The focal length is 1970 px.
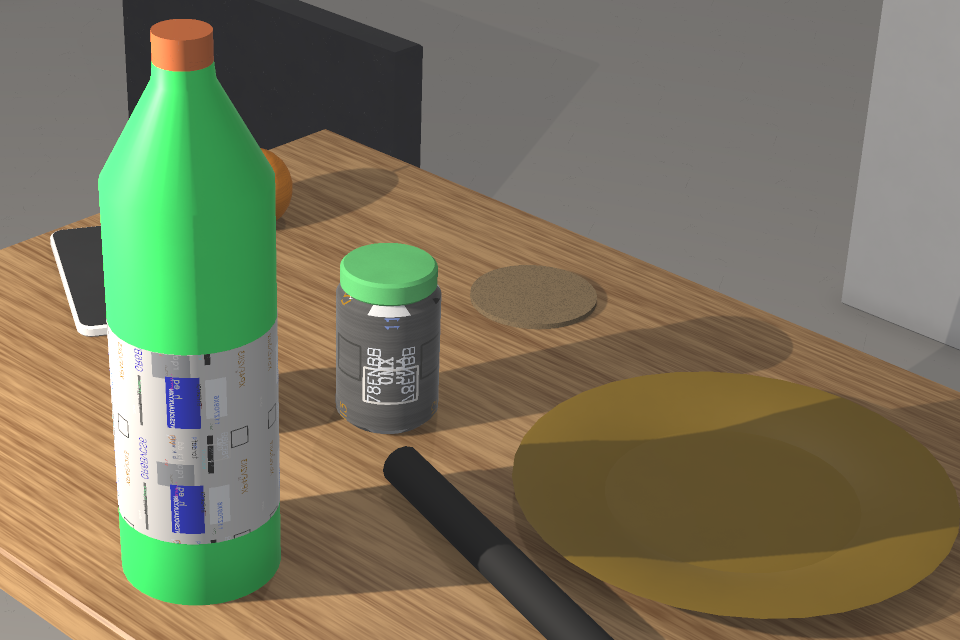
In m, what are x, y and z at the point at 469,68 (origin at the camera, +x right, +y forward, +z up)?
(-0.021, 3.951, 0.504)

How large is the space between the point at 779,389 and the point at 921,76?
172.2 cm

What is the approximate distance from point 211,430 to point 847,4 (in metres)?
3.576

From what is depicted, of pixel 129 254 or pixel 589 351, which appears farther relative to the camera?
pixel 589 351

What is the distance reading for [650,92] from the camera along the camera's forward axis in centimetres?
387.2

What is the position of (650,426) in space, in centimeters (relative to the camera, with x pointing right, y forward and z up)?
(10.6, 122.8, -6.6)

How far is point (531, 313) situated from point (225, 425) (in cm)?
38.8

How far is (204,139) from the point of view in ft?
3.127

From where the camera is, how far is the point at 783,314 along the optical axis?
10.094 feet

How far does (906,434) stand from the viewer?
47.86 inches

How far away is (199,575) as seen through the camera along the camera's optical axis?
1053mm

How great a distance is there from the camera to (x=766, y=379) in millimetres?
1269

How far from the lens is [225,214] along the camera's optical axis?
3.142 feet

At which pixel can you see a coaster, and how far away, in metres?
(533,297), 1.379 metres

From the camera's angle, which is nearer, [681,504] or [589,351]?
[681,504]

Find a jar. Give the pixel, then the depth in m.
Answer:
[388, 338], 1.182 m

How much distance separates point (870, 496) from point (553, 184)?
2334 millimetres

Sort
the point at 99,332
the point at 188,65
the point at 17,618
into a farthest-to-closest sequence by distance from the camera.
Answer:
1. the point at 17,618
2. the point at 99,332
3. the point at 188,65

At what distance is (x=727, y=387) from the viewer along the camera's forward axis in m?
1.262
